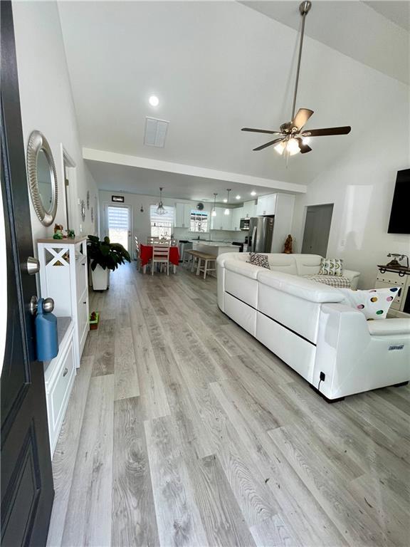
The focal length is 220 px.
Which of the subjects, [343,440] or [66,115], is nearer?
[343,440]

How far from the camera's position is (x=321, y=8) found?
2.21 metres

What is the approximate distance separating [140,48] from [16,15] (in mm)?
1751

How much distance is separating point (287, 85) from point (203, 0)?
1564 mm

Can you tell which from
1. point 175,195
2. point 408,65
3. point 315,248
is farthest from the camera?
point 175,195

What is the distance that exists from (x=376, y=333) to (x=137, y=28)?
3.80 meters

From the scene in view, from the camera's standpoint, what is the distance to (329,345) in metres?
1.55

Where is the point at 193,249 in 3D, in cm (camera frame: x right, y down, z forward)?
(-40, -80, 739)

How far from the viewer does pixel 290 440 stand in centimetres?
133

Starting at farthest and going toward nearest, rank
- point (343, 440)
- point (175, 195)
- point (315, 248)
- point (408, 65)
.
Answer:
point (175, 195)
point (315, 248)
point (408, 65)
point (343, 440)

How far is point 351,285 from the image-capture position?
12.5ft

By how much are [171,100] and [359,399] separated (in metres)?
4.24

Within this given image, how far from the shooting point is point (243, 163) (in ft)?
15.5

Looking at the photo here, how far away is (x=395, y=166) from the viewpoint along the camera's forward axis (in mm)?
3971

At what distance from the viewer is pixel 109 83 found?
2.96m

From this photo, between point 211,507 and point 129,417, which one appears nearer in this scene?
point 211,507

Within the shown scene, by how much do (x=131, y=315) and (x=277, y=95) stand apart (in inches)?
155

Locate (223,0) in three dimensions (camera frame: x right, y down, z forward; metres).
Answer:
(0.19, -2.77, 2.22)

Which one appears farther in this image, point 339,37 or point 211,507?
point 339,37

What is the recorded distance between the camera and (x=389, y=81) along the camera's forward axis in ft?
11.5

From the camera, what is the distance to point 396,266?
360 cm

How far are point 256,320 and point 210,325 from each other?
696 millimetres

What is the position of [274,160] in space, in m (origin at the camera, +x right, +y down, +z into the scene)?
(1.51, -2.46, 4.77)
